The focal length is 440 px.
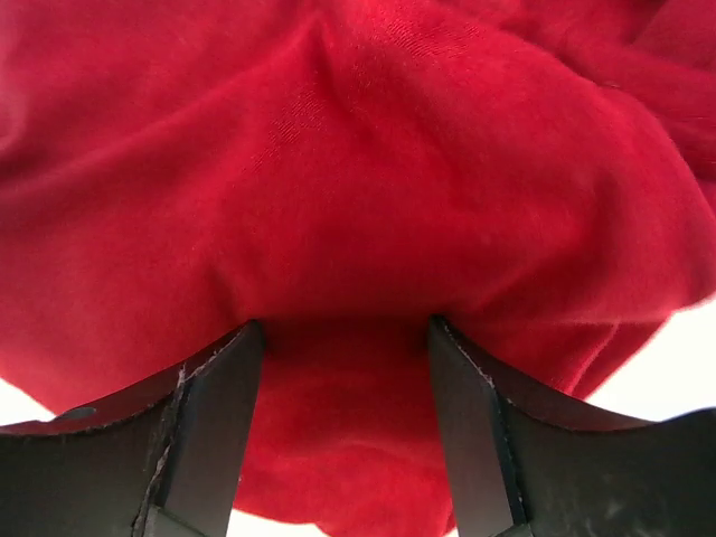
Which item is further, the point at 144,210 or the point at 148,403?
the point at 144,210

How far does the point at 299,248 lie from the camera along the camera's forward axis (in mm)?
134

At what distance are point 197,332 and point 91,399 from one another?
55 mm

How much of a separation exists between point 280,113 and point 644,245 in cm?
10.7

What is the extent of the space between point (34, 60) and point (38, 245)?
5.9cm

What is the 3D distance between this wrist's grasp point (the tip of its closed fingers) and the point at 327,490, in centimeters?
7.1

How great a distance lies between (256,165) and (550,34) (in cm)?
9.0

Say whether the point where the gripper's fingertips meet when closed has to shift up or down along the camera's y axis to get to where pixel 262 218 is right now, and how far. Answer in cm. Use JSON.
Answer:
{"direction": "up", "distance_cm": 3.5}

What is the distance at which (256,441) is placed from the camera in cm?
16.5

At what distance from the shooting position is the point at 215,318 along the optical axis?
15.0 cm

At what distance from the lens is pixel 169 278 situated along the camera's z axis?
147mm

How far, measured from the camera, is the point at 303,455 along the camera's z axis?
16.5 cm

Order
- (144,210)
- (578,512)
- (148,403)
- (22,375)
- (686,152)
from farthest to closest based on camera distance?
1. (22,375)
2. (144,210)
3. (686,152)
4. (148,403)
5. (578,512)

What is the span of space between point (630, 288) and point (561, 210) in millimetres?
28

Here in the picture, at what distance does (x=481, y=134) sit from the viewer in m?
0.116

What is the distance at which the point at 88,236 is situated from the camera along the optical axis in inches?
5.85

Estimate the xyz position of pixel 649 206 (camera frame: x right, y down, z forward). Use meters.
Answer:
(0.075, -0.017, 0.114)

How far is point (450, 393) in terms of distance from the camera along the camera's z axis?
113 millimetres

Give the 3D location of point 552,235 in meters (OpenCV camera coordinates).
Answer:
(0.052, -0.010, 0.120)

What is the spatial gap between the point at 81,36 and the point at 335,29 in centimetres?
8.0

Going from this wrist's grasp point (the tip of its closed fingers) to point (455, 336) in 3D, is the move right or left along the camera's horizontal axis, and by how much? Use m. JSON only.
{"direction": "right", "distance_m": 0.032}

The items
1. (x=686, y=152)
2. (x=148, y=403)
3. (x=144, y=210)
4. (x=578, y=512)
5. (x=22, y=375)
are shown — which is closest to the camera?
(x=578, y=512)

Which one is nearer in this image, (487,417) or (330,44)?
(487,417)

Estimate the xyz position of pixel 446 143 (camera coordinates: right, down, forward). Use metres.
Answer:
(0.024, -0.035, 0.122)

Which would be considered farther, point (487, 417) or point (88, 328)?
point (88, 328)

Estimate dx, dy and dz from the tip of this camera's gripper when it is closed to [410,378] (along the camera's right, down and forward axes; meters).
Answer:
(0.022, 0.018, 0.003)

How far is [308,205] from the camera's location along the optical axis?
132 mm
